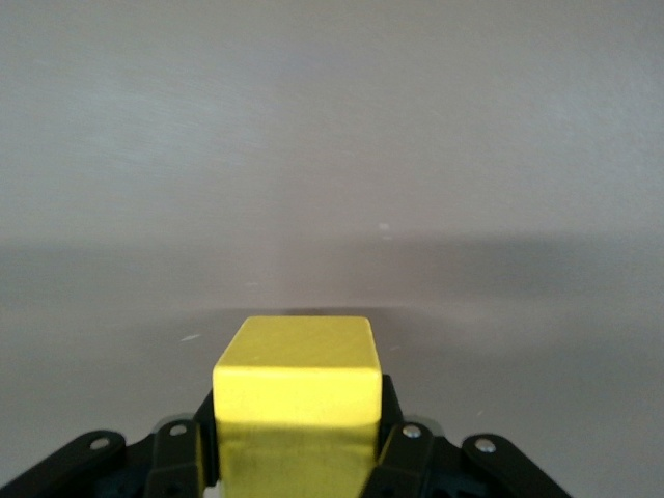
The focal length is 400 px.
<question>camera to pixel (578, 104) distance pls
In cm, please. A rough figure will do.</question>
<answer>18 cm</answer>
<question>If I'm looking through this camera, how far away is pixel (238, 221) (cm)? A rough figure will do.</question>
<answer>19 cm</answer>
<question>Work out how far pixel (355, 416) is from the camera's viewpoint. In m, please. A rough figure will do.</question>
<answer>0.12 m</answer>
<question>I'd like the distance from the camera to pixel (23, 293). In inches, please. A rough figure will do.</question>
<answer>8 in</answer>
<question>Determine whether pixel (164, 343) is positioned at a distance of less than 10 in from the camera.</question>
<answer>Yep</answer>
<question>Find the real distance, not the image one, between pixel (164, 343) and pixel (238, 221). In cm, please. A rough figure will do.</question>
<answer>7 cm</answer>
